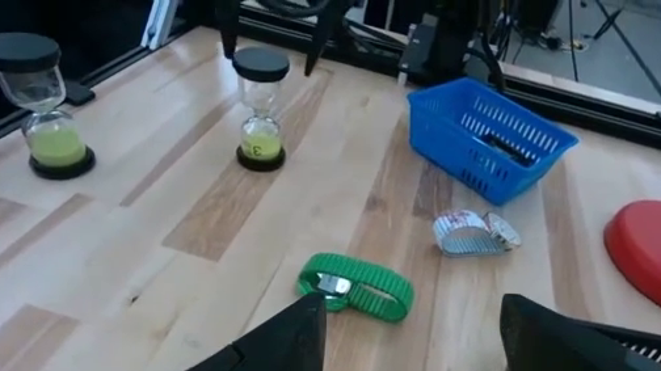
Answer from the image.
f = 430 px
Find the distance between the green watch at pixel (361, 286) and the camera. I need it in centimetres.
About 31.0 centimetres.
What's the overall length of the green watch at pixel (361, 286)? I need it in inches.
I make the green watch at pixel (361, 286) about 3.2 inches.
